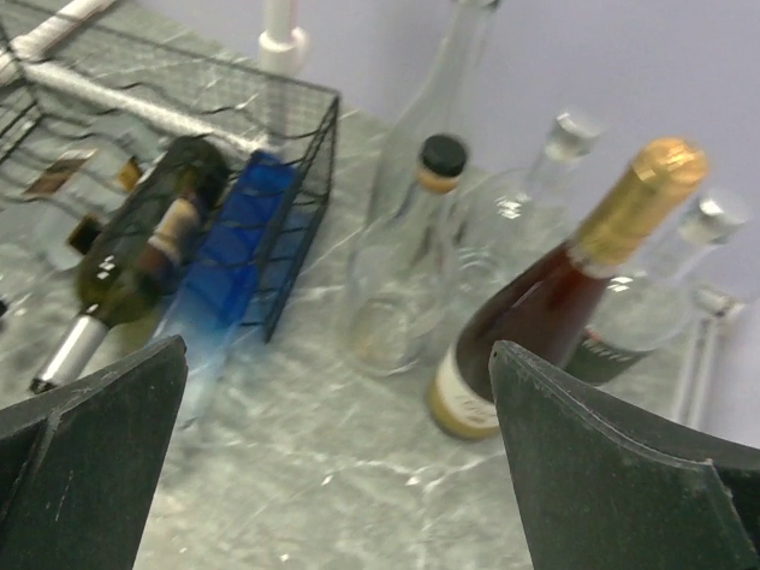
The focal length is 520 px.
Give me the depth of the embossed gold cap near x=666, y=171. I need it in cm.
22.0 centimetres
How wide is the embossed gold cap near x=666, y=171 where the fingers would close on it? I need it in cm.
2.6 centimetres
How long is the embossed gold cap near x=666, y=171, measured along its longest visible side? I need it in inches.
2.7 inches
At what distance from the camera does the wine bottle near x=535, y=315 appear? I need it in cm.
32.0 centimetres
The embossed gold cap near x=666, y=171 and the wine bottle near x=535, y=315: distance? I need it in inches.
4.8 inches
